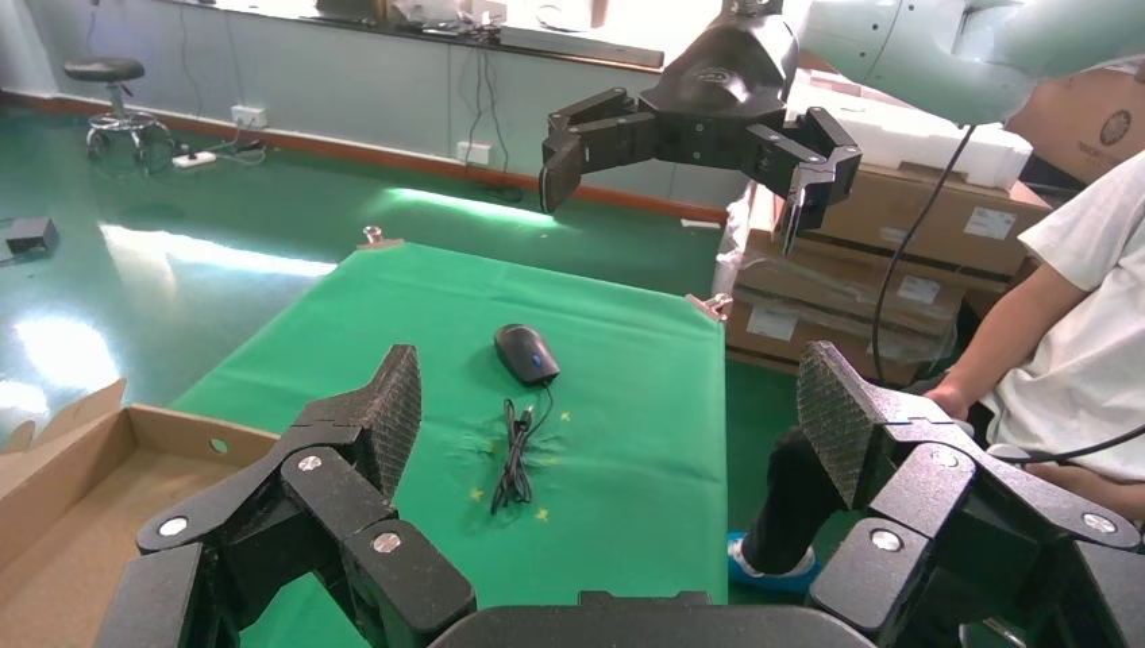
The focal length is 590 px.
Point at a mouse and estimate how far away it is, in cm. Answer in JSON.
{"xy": [527, 353], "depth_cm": 72.7}
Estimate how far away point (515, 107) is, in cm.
308.6
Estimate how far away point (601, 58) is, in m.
2.87
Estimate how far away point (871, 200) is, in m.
1.73
